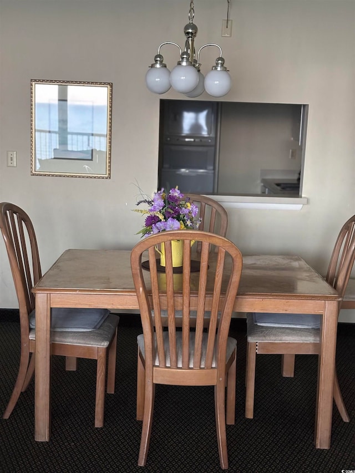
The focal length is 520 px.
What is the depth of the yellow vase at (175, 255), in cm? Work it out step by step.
Edge pixels: (155, 245), (192, 245)
Real span ~ 18.0 cm
Apparent span = 192 - 155 = 37 px
Distance from the camera = focal length * real span / apparent span = 520 * 18.0 / 37 = 253.0 cm
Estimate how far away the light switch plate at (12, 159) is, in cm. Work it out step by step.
Edge pixels: (11, 150), (11, 167)
Real span ~ 11.3 cm
Apparent span = 167 - 150 = 17 px
Distance from the camera = focal length * real span / apparent span = 520 * 11.3 / 17 = 345.6 cm
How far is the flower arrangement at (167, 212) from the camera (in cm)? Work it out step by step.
Edge pixels: (137, 233), (199, 223)
Real span ~ 29.3 cm
Apparent span = sqrt((199 - 137)**2 + (233 - 223)**2) = 63 px
Distance from the camera = focal length * real span / apparent span = 520 * 29.3 / 63 = 241.8 cm
